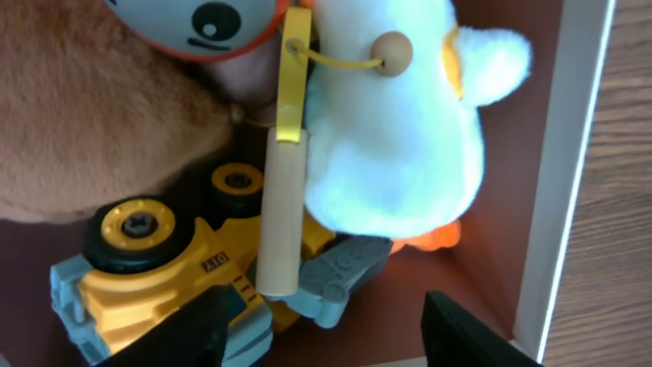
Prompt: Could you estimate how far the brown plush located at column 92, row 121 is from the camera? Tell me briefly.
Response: Its depth is about 0.091 m.

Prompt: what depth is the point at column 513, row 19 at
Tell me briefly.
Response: The point at column 513, row 19 sits about 0.109 m away.

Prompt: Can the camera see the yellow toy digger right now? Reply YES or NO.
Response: YES

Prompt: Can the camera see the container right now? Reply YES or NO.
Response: YES

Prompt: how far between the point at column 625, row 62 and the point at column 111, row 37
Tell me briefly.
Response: I get 0.232 m.

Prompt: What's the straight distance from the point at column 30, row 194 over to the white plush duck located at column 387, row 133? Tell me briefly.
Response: About 0.106 m apart.

